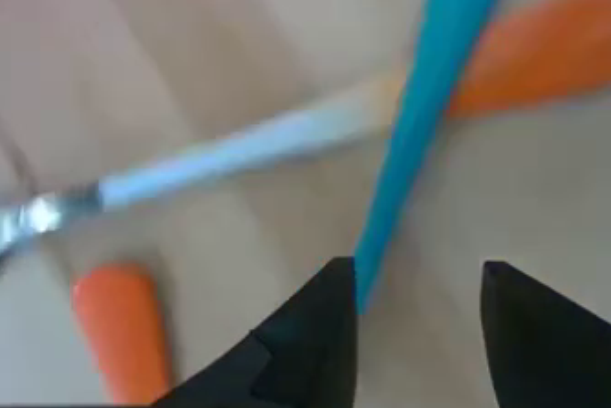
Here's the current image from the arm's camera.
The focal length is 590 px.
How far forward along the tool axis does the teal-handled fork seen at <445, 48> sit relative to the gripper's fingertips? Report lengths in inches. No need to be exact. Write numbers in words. one inch
